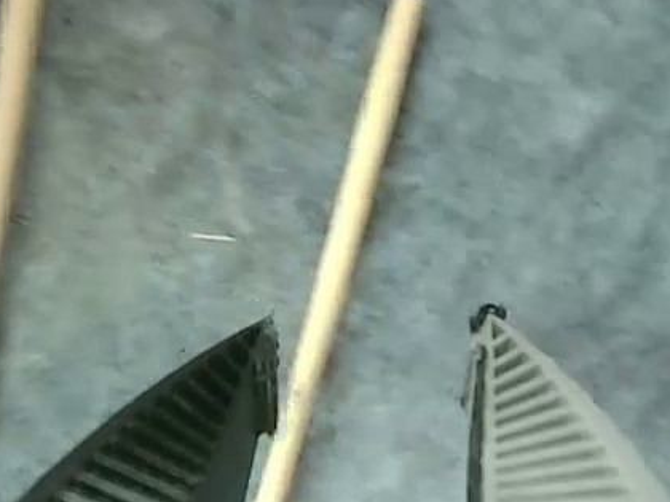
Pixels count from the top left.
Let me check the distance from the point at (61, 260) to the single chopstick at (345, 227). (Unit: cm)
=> About 6.0 centimetres.
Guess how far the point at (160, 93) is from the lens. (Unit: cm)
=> It's about 13.6 centimetres away.
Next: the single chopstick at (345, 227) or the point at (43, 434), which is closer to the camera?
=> The single chopstick at (345, 227) is closer.
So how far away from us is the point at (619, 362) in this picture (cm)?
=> 14.2 centimetres from the camera.
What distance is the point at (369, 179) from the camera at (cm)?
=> It's roughly 13.6 centimetres from the lens.
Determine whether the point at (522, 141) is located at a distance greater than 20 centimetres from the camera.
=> No
